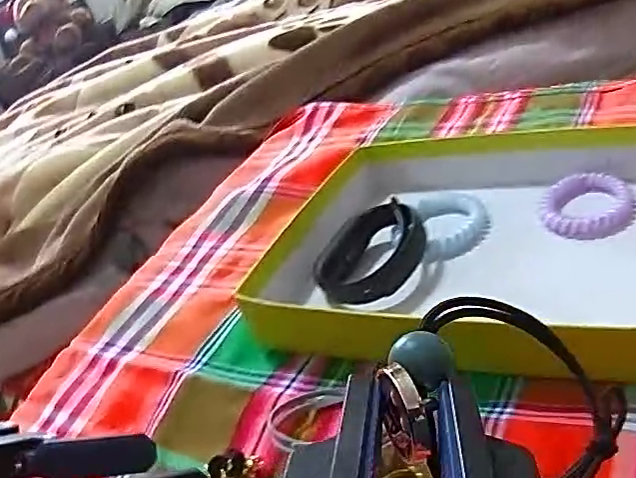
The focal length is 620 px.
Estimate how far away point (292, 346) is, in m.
0.287
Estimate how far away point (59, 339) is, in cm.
53.7
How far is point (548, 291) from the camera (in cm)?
27.3
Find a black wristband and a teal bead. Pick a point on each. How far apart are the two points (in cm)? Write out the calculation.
Black wristband: at (337, 278), depth ≈ 31.7 cm
Teal bead: at (420, 355), depth ≈ 12.0 cm
Gap in the image plane ≈ 3.7 cm
Depth gap = 31.7 - 12.0 = 19.7 cm
Total distance = √(gap in the image plane² + depth gap²) = √(3.7² + 19.7²) = 20.0 cm
